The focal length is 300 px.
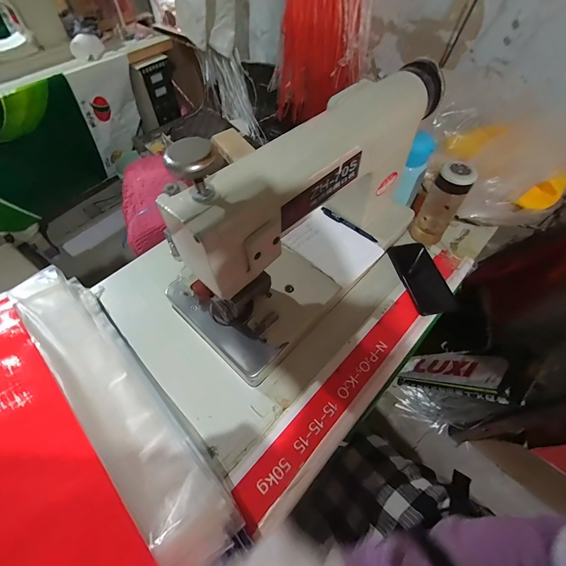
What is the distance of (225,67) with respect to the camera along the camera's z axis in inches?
52.25

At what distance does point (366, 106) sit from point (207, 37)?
1.101m

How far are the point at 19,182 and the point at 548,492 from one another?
216.5 centimetres

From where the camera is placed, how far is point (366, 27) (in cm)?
85.6

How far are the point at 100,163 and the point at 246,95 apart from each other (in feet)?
2.556

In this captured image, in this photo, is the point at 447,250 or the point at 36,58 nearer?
the point at 447,250

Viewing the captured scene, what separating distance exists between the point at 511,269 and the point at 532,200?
0.999 feet

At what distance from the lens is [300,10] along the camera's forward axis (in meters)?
0.832

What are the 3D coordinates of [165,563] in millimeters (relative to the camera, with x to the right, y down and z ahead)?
(-132, 315, 341)

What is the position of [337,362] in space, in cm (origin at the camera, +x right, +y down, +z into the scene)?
(9.4, 13.5, 51.9)

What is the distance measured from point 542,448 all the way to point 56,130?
1932 mm

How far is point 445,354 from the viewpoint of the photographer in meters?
1.034

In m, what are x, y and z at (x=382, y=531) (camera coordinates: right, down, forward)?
(0.145, 0.361, 0.441)

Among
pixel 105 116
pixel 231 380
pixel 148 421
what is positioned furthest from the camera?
pixel 105 116

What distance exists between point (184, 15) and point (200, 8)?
114 mm

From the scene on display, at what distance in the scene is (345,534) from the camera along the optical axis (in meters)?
0.483

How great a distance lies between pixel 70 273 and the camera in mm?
1406

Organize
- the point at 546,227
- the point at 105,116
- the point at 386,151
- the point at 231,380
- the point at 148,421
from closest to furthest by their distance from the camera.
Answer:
the point at 148,421 < the point at 231,380 < the point at 386,151 < the point at 546,227 < the point at 105,116

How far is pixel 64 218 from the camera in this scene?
1.552 m

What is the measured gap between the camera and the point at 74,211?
1.573 meters

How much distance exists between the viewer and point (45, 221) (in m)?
1.465

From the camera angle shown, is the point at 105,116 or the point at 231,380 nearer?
the point at 231,380

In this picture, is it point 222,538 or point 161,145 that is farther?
point 161,145
